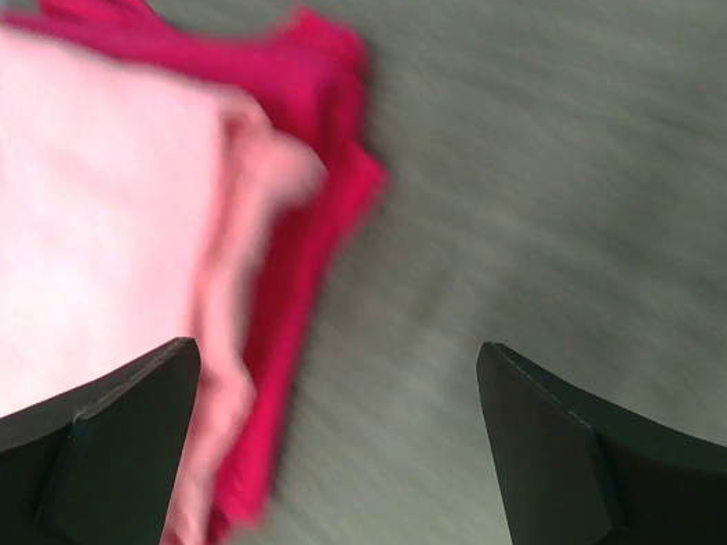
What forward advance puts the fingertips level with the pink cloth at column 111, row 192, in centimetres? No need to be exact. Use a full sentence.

To be level with the pink cloth at column 111, row 192, the gripper must still advance 8 centimetres.

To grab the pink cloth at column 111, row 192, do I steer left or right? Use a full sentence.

Measured against the claw, the pink cloth at column 111, row 192 lies left.

